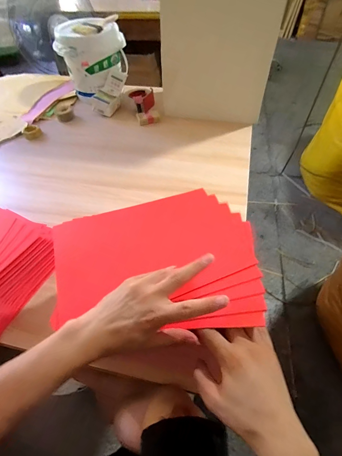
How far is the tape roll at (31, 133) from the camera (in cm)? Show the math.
Endpoints: (22, 132), (42, 132)
Physical span ≈ 7.7 cm
Span in pixels = 42 - 22 = 20 px
Focal length ≈ 260 px
Distance = focal length · physical span / span in pixels = 260 · 7.7 / 20 = 100.1 cm
